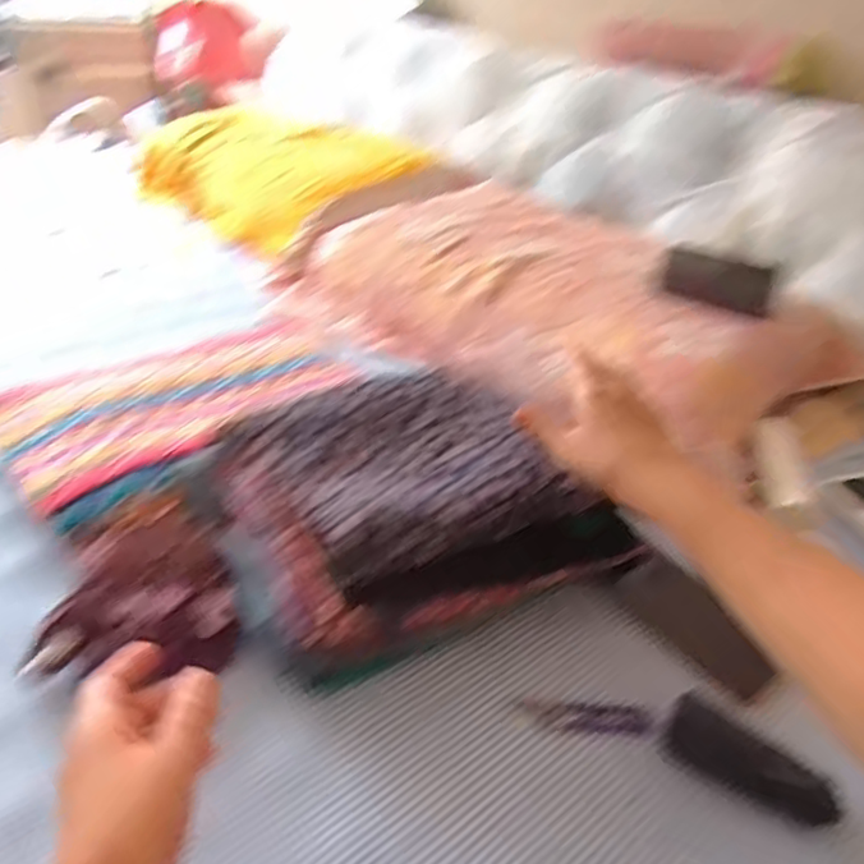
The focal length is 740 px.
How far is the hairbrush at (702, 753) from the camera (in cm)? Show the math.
Edges: (519, 700), (840, 820)
Real size across the view ≈ 23.4 cm
Size in pixels = √((840 - 519)² + (820 - 700)²) = 343 px
Distance = focal length × real size / size in pixels = 740 × 23.4 / 343 = 50.5 cm
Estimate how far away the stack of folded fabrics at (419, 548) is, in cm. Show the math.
Edges: (276, 649), (618, 513)
Real size across the view ≈ 28.9 cm
Size in pixels = √((618 - 276)² + (649 - 513)²) = 368 px
Distance = focal length × real size / size in pixels = 740 × 28.9 / 368 = 58.1 cm
